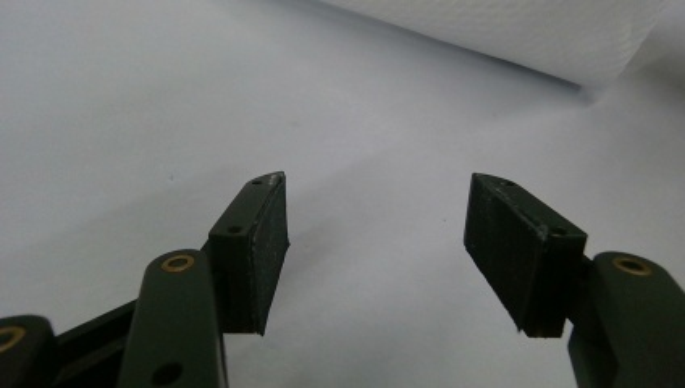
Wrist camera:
Which is the far one, the spot at column 199, row 65 or the spot at column 79, row 209? -> The spot at column 199, row 65 is further away.
Please identify which of the spot at column 176, row 55 and the spot at column 46, row 101 is nearest the camera. -> The spot at column 46, row 101 is the nearer one.
So how far away from us is the spot at column 299, row 327 in this picture? Use cm. -> It's about 13.1 centimetres away.
Looking at this photo, what's the depth of the spot at column 382, row 185? Use cm. -> Maybe 16.4 centimetres.
Let me know the depth of the spot at column 369, row 76. Use cm. -> About 18.9 centimetres from the camera.
In the actual world, the spot at column 382, row 185 is how far from the spot at column 46, row 101? Use cm. -> Just about 14.4 centimetres.
Using depth, how far is the spot at column 176, row 55 from the spot at column 79, row 209? Use cm. -> Best guess: 8.2 centimetres.
